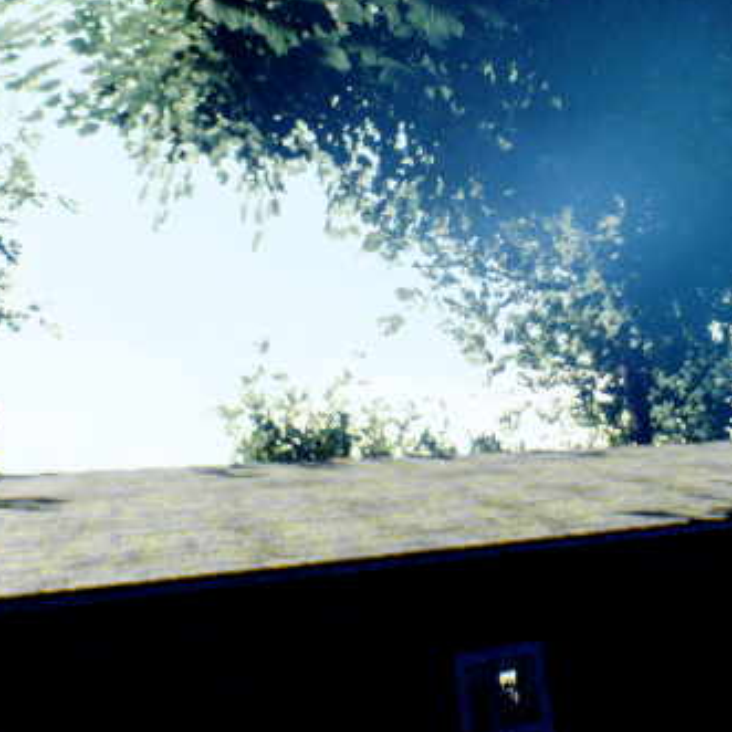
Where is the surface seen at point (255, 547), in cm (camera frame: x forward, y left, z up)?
(724, 93, -159)

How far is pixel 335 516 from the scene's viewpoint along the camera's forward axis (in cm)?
858

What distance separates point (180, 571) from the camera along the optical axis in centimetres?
650

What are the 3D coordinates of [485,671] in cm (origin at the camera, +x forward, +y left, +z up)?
(1392, -231, -542)

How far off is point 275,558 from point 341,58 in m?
5.82

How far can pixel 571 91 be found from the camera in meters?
7.70

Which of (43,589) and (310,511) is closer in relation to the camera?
(43,589)

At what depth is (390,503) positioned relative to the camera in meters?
9.31

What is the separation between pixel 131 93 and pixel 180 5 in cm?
232

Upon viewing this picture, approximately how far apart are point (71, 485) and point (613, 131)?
9.04 m

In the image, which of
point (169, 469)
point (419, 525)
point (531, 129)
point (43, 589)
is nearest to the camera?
point (43, 589)

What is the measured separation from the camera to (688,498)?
9.08m

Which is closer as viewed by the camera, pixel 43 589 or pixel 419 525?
pixel 43 589

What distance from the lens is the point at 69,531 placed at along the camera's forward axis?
322 inches

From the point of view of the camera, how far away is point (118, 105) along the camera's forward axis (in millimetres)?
9115

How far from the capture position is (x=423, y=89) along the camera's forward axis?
7.51 metres

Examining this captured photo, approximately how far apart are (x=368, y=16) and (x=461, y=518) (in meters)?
5.94

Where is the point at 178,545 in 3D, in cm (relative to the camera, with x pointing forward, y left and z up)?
(744, 164, -157)

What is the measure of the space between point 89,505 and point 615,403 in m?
20.5

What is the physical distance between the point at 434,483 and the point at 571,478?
2.13 meters

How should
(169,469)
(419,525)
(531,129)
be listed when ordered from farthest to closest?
(169,469), (531,129), (419,525)

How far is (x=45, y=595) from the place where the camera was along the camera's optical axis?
618 centimetres
